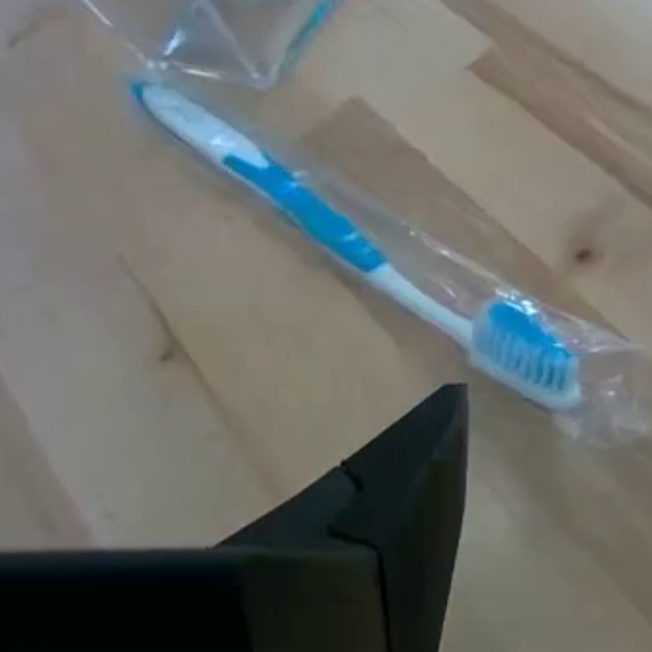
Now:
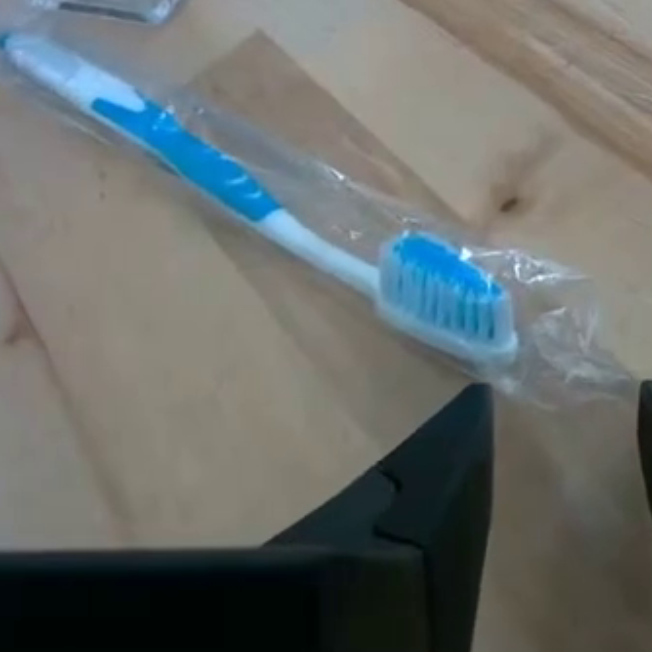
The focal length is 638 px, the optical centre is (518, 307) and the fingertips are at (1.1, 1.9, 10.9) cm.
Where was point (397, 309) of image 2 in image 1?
[487, 359]
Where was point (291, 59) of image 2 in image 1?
[387, 125]
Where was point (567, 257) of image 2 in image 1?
[628, 308]
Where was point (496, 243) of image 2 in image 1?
[571, 303]
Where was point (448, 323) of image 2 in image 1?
[528, 375]
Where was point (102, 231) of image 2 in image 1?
[236, 271]
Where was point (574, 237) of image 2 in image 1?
[635, 285]
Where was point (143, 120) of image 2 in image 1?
[268, 176]
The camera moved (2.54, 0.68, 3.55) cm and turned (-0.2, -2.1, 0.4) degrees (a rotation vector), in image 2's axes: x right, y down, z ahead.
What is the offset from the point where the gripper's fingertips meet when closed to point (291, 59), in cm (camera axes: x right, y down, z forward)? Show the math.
Same point in image 1: (387, 125)
Lens distortion: small
Corrected for the turn = (387, 125) rotated by (0.2, 2.1, -0.4) degrees = (410, 125)
Disparity in x = 410 − 291 = 119 px
Pixels from centre = 410 − 518 = -108 px
Depth = (focal length × move right − pixels from centre × move ahead) / disparity = (638 × 2.54 − (-108) × 3.55) / 119 = (1620.52 − (-383.4)) / 119 = 2003.92 / 119 = 16.8 cm
Right of the camera = (x − centre x) × depth / focal length = (291 − 518) × 16.8 / 638 = -6.0 cm
Down from the camera = (y − centre y) × depth / focal length = (59 − 307) × 16.8 / 638 = -6.5 cm
Offset = (right, down, depth) − fingertips = (-6.0, -6.5, 16.8) − (1.1, 1.9, 10.9) = (-7.1, -8.4, 5.9) cm
Between the fingers? no
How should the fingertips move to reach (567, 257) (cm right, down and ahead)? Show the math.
Same point in image 1: (628, 308)
Lens distortion: small
Corrected for the turn = (628, 308) rotated by (0.2, 2.1, -0.4) degrees = (652, 305)
Disparity in x = 652 − 567 = 85 px
Pixels from centre = 652 − 518 = 134 px
Depth = (focal length × move right − pixels from centre × move ahead) / disparity = (638 × 2.54 − 134 × 3.55) / 85 = (1620.52 − 475.7) / 85 = 1144.82 / 85 = 13.5 cm
Right of the camera = (x − centre x) × depth / focal length = (567 − 518) × 13.5 / 638 = 1.0 cm
Down from the camera = (y − centre y) × depth / focal length = (257 − 307) × 13.5 / 638 = -1.1 cm
Offset = (right, down, depth) − fingertips = (1.0, -1.1, 13.5) − (1.1, 1.9, 10.9) = (-0.1, -3.0, 2.6) cm
Between the fingers? no
